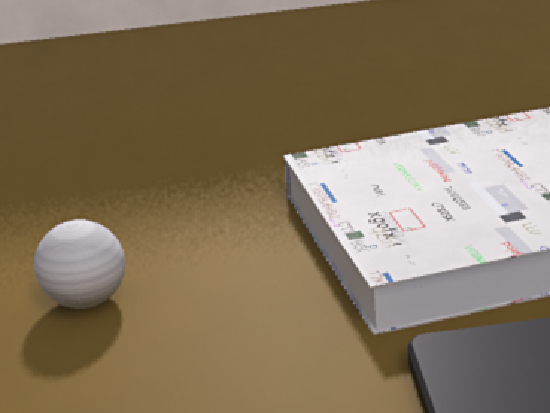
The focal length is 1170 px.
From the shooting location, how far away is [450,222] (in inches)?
22.28

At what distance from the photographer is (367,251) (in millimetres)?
548

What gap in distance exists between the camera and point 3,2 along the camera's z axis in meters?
0.962

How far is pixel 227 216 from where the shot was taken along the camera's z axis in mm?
653

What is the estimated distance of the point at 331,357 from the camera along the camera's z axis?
51.7cm

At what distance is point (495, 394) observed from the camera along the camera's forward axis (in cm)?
46.0
